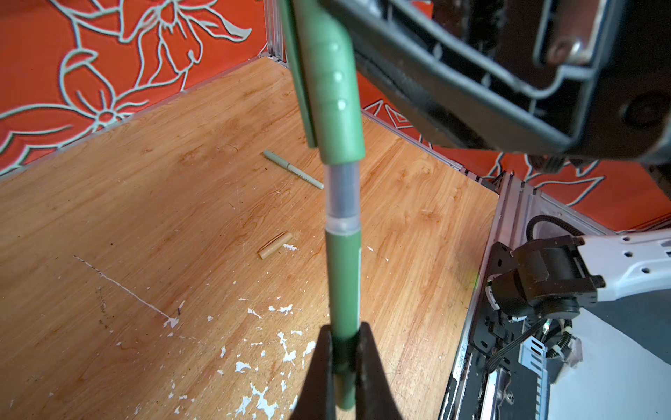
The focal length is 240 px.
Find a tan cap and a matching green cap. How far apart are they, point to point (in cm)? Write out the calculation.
Tan cap: at (274, 246), depth ≈ 37.8 cm
Matching green cap: at (332, 84), depth ≈ 6.0 cm
Difference across the image ≈ 13.9 cm
Depth difference = 37.8 − 6.0 = 31.8 cm
Total distance = √(difference across the image² + depth difference²) = √(13.9² + 31.8²) = 34.7 cm
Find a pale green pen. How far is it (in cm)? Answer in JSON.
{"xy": [292, 169], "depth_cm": 47.0}
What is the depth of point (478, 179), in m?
0.59
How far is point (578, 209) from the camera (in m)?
0.54
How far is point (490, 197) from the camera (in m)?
0.53
